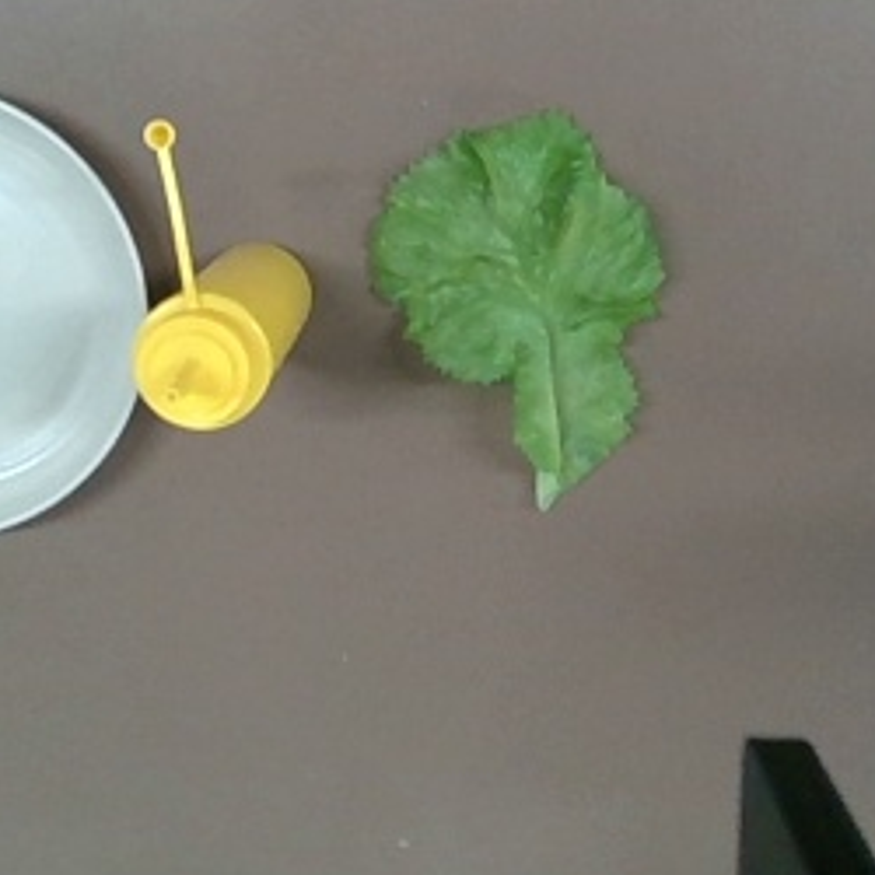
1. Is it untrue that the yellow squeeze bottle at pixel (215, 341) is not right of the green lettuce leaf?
no
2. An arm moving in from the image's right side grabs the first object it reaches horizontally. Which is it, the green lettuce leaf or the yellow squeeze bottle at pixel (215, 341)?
the green lettuce leaf
